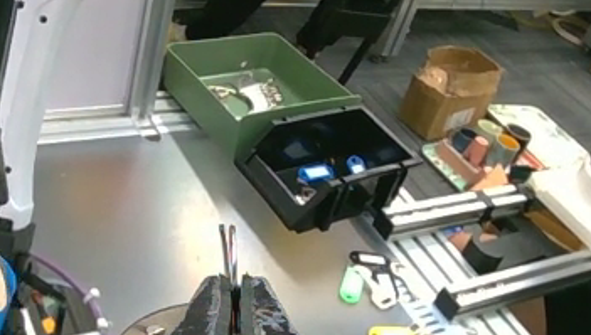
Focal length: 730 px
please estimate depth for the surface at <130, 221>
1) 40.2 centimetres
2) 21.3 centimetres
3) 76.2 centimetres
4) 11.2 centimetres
3) 76.2 centimetres
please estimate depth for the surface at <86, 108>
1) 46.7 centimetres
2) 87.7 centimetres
2) 87.7 centimetres
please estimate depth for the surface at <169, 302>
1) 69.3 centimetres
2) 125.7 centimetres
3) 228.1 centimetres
1) 69.3 centimetres
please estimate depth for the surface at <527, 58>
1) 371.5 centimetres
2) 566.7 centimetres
1) 371.5 centimetres
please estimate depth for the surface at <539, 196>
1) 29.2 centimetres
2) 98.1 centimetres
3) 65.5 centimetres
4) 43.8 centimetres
2) 98.1 centimetres
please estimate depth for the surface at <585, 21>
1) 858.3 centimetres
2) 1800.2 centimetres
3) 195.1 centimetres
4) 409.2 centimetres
4) 409.2 centimetres
